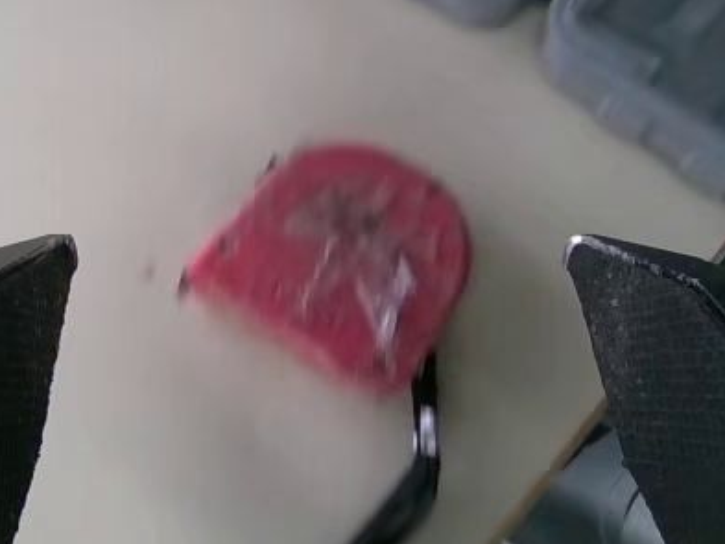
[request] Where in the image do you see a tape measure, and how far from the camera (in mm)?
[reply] [338, 257], 171 millimetres
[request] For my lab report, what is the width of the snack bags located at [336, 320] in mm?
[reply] I'd need a view that shows the snack bags, and this one doesn't.
